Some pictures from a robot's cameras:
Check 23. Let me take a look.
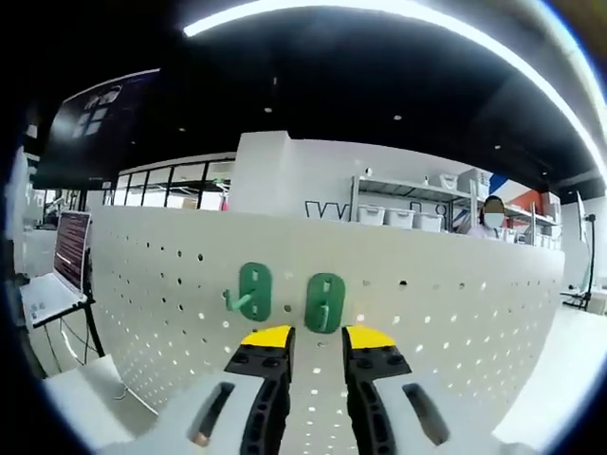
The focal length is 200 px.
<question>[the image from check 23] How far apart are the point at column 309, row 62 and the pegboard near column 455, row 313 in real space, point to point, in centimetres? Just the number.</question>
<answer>222</answer>
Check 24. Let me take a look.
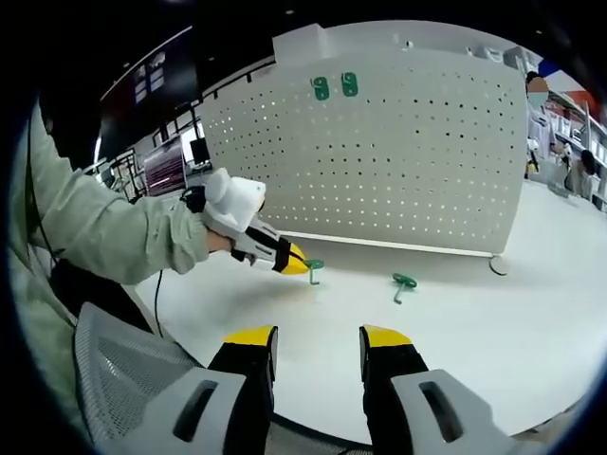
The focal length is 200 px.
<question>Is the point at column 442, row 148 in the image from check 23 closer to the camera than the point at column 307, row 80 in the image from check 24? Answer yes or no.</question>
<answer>No</answer>
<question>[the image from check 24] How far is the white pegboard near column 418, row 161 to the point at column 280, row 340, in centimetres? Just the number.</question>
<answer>35</answer>
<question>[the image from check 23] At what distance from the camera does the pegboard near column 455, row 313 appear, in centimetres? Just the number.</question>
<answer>12</answer>
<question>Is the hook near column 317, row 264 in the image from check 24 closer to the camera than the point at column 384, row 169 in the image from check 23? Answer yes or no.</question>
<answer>Yes</answer>
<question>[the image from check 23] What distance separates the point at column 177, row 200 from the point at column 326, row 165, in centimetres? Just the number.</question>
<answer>317</answer>
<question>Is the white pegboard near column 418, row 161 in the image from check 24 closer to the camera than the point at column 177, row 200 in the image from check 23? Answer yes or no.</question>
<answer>Yes</answer>
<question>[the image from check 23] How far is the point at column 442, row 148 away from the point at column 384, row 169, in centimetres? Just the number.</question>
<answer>105</answer>
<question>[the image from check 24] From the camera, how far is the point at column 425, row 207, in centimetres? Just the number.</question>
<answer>32</answer>
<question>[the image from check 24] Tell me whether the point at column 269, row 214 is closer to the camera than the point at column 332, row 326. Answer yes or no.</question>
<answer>No</answer>
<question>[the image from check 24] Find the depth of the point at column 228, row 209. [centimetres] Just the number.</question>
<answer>22</answer>
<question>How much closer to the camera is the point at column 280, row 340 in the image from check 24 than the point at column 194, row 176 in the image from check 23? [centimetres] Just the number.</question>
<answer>322</answer>
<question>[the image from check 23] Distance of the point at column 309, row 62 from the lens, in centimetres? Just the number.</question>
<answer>146</answer>
